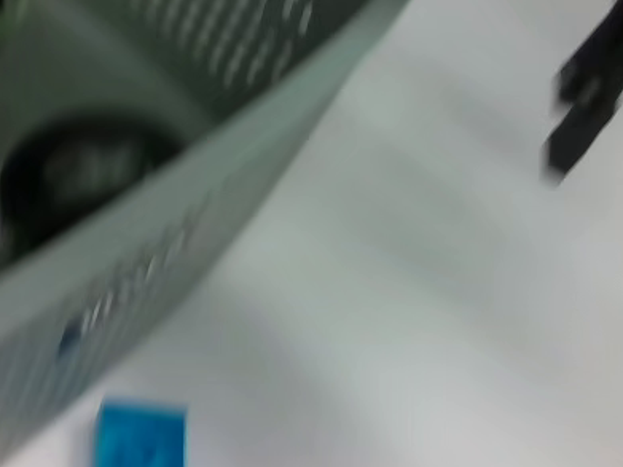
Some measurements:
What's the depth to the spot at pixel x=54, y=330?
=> 24.4 centimetres
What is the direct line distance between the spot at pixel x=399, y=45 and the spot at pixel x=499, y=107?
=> 6.8 centimetres
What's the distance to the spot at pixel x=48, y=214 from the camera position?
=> 33.1 centimetres
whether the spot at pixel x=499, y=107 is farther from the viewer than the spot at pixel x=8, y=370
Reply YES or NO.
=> YES
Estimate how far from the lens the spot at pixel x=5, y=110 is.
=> 42.1 centimetres
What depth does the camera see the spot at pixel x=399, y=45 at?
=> 57.2 centimetres
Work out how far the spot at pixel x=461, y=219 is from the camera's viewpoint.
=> 50.1 centimetres
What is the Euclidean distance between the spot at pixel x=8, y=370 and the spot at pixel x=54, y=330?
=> 1.5 centimetres
